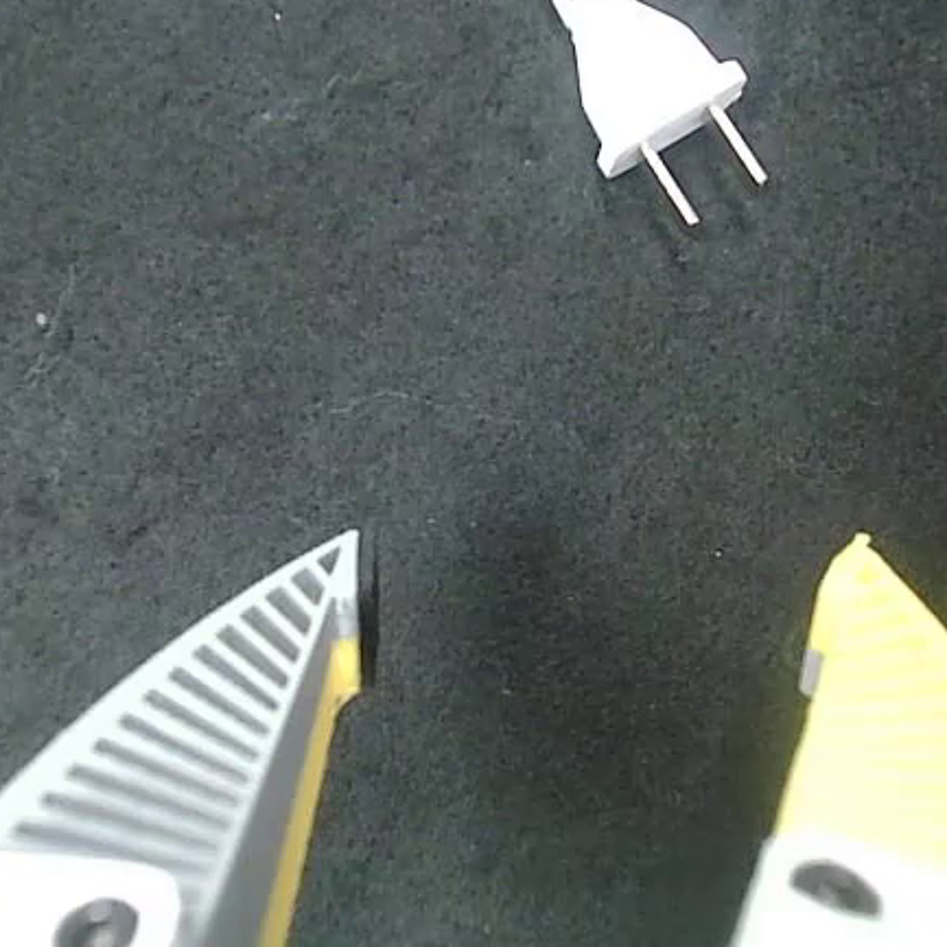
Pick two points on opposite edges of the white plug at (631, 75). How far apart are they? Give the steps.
Actual size: about 2.0 cm
Edge pixels: (579, 92), (708, 50)
Size in the image = sqrt((708 - 579)^2 + (92 - 50)^2) = 136 px
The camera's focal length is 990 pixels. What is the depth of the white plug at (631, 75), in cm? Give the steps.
Distance from the camera = focal length * actual size / size in the image = 990 * 2.0 / 136 = 14.6 cm
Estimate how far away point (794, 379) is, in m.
0.161
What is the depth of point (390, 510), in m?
0.158
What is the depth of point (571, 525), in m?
0.159
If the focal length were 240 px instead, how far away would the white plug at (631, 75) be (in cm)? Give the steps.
Distance from the camera = focal length * actual size / size in the image = 240 * 2.0 / 136 = 3.5 cm
